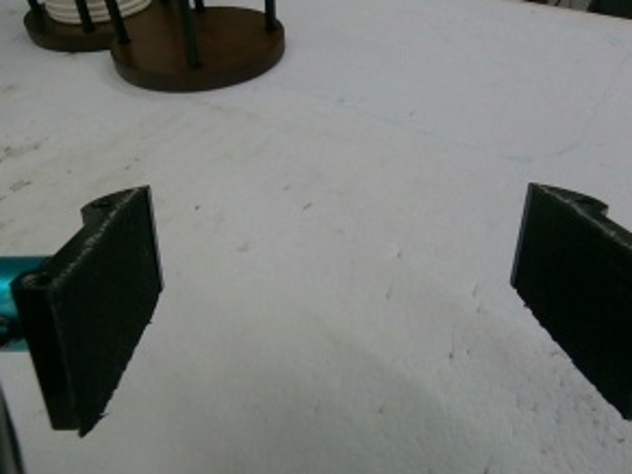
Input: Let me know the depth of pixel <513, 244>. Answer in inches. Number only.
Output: 6.9
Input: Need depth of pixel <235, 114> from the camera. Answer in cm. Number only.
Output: 24.4
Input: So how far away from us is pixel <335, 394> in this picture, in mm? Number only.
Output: 133
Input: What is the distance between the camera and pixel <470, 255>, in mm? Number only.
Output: 170
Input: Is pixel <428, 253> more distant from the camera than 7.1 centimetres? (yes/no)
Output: Yes
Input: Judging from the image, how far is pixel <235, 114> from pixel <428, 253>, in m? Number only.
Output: 0.130
